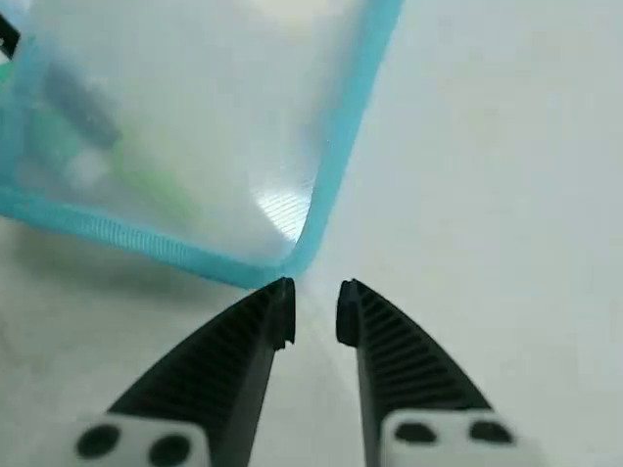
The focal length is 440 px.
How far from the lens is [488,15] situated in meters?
0.204

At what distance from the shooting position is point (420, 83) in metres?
0.204

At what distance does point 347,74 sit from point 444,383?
152 mm

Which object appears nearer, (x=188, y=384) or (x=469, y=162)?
(x=188, y=384)

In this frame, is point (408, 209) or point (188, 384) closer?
point (188, 384)

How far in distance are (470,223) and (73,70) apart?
0.631ft

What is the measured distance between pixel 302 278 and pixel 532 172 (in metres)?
0.118

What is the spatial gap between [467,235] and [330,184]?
0.223 ft

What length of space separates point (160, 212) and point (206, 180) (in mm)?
26

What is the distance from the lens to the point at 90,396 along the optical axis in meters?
0.199

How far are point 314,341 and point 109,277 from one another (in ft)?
0.317

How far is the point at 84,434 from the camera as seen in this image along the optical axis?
0.076m

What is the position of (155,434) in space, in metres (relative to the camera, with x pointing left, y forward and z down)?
(0.026, 0.076, 0.034)

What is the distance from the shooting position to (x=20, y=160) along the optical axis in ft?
0.666

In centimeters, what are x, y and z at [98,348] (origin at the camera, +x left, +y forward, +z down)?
(9.4, 19.8, 5.1)

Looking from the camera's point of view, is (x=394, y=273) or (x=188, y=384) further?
(x=394, y=273)

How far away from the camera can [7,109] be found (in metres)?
0.201

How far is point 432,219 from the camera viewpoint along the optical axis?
0.204 meters

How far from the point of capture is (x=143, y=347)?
200mm

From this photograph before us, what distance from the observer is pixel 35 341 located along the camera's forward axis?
198 mm

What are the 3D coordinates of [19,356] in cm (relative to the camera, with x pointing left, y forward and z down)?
(12.9, 19.7, 5.4)
